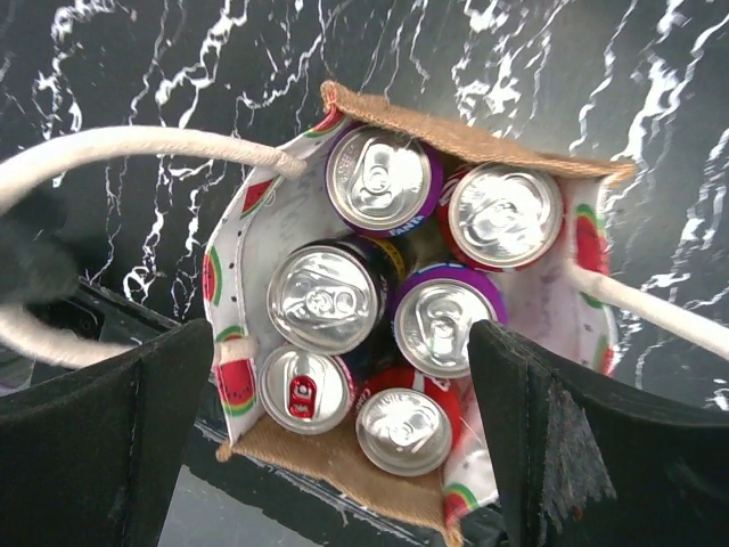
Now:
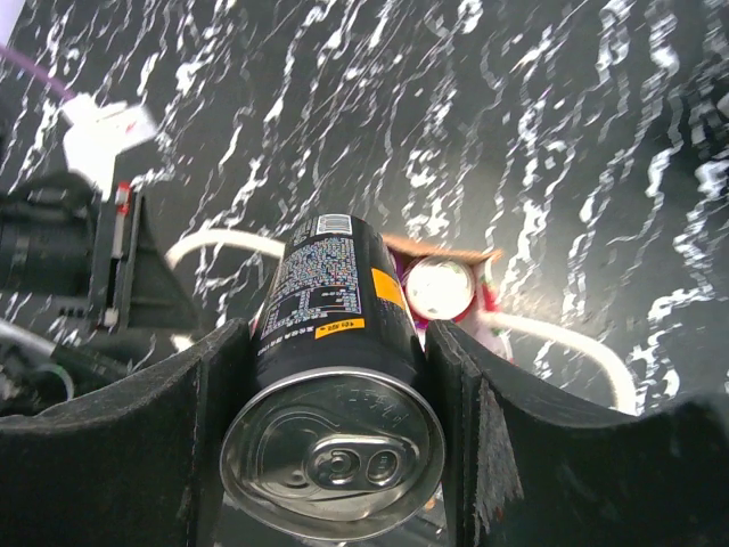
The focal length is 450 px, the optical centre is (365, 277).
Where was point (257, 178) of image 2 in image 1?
[234, 14]
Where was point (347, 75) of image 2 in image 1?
out of view
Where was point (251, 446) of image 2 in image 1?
moved
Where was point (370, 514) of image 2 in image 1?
moved
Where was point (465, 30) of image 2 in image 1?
out of view
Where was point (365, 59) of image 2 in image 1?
out of view
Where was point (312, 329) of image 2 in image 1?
moved
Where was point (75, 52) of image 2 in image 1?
out of view
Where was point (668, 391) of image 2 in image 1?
out of view
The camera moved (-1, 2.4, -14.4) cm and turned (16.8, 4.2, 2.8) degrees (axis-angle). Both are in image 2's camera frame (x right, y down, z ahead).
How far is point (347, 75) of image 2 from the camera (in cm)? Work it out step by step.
Match in image 1: out of view, so can't triangulate
Depth ≈ 52.2 cm
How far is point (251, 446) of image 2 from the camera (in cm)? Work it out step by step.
Match in image 1: it moved, so can't triangulate
Depth ≈ 10.5 cm
